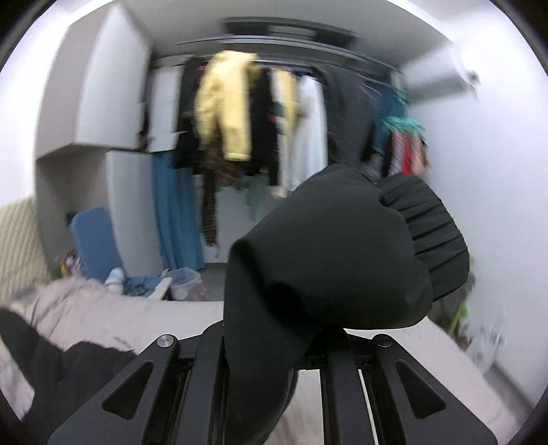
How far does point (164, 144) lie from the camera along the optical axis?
5.561 feet

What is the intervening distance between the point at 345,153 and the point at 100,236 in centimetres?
159.0

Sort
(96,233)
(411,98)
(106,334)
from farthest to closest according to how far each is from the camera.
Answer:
(411,98) → (96,233) → (106,334)

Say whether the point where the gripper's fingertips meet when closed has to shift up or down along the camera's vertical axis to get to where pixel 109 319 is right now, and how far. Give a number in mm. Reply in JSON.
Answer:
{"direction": "down", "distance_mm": 317}

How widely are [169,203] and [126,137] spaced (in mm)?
817

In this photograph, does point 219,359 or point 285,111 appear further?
point 285,111

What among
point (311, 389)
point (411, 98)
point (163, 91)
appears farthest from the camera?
point (163, 91)

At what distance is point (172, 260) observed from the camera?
79.28 inches

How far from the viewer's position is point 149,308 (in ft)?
2.298

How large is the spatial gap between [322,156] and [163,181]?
152.7 cm

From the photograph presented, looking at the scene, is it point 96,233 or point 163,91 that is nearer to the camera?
point 96,233

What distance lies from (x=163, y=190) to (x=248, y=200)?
92.2cm

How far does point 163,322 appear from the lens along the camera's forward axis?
63.2 cm

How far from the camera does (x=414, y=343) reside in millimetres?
464

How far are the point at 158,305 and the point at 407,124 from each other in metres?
1.848

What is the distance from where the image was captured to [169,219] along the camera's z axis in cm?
192.4

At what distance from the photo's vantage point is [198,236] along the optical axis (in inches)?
83.23

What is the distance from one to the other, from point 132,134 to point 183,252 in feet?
4.146

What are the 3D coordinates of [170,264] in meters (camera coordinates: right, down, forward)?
(-1.065, 0.372, 2.022)

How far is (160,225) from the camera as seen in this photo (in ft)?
6.327

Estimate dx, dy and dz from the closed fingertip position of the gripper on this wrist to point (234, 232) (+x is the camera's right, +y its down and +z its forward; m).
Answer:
(-0.384, -0.004, 2.083)

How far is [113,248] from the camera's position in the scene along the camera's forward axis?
3.573ft

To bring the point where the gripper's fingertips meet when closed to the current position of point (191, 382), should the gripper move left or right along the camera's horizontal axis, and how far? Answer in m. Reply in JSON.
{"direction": "left", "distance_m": 0.026}

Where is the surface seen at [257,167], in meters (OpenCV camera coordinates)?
(-0.081, -0.366, 1.218)

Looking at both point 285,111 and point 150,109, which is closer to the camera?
point 285,111

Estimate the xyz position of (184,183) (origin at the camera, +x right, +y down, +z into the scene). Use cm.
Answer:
(-83.9, -44.5, 189.8)

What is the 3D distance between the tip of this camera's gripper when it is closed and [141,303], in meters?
0.852
